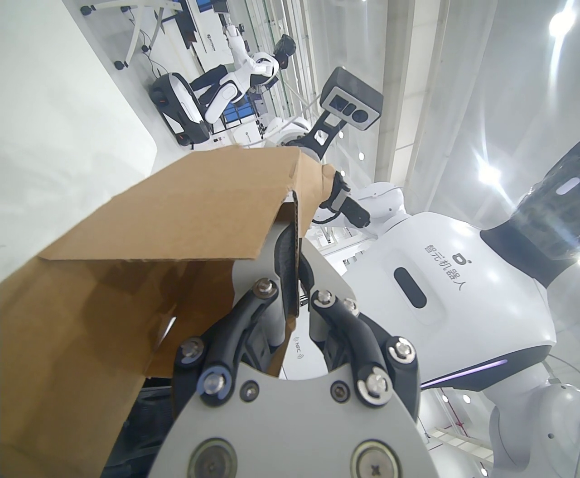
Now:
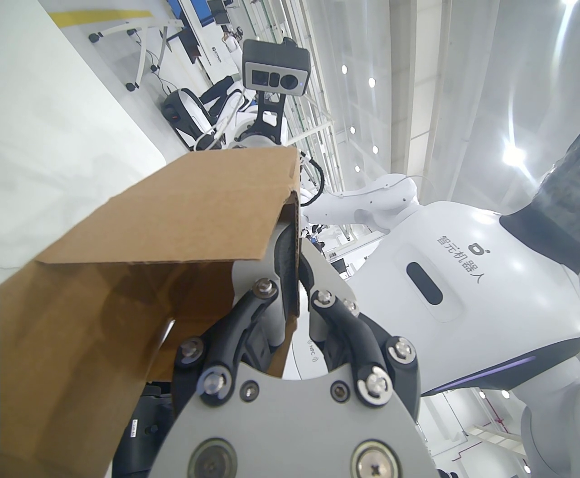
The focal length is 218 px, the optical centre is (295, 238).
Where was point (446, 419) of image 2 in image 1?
hidden
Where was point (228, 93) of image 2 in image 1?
[221, 83]
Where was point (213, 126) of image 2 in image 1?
[202, 114]
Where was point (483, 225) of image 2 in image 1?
[465, 237]
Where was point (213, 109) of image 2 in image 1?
[203, 98]
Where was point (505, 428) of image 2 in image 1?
[464, 431]
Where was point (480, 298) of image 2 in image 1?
[461, 304]
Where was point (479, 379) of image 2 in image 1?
[456, 378]
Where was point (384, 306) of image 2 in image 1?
[371, 307]
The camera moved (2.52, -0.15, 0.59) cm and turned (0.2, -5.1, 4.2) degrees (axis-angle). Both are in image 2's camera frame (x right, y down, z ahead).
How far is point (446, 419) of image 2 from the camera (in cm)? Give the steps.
Same point in image 1: hidden, so can't triangulate
Estimated depth ≈ 484.6 cm
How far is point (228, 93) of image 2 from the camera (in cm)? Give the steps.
Same point in image 1: (221, 83)
Lens distortion: small
Corrected for the turn = (221, 83) rotated by (-0.2, 5.1, -4.2) degrees = (232, 93)
Shift in x = 232 − 228 = 4 px, too small to triangulate
Estimated depth ≈ 227.9 cm
